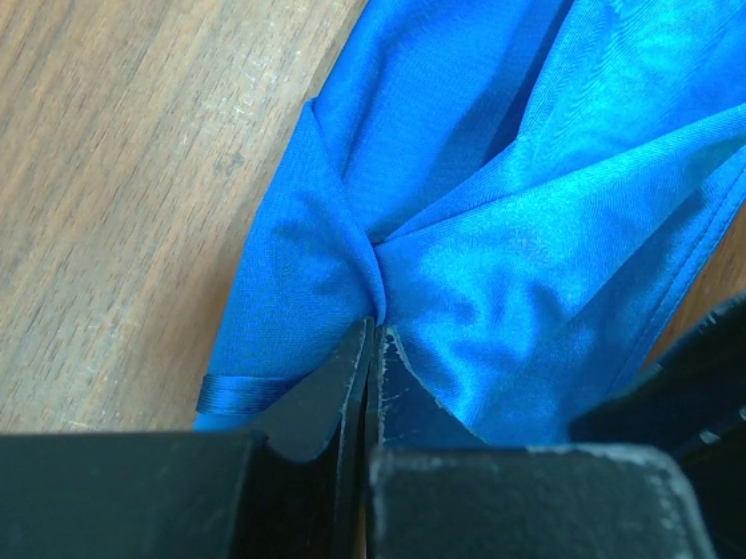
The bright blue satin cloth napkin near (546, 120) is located 7.8 cm from the end effector's fingertips.
